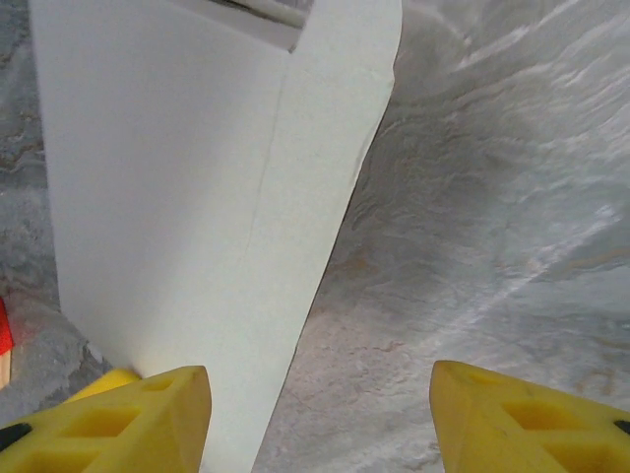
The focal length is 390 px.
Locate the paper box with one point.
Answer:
(166, 177)

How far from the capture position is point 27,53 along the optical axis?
0.20m

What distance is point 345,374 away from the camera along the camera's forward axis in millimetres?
216

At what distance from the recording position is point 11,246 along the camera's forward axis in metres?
0.28

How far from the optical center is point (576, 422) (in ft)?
0.21

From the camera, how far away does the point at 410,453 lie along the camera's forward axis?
223 mm

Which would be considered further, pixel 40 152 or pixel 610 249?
pixel 40 152

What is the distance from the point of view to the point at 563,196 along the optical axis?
0.459 ft

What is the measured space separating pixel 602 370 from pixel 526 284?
51mm

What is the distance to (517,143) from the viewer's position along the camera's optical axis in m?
0.14

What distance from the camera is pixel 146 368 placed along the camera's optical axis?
21.4 cm

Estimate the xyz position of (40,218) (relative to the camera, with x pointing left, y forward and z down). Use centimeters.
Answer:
(18.7, 25.8, -1.3)

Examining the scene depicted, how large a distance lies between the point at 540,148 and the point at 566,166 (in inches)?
0.43

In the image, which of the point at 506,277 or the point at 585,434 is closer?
the point at 585,434

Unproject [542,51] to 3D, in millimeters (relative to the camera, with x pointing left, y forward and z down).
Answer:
(-74, 125, -61)

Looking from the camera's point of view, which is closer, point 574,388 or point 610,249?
point 610,249

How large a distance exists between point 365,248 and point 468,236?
0.147 ft

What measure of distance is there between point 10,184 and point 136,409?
10.23 inches
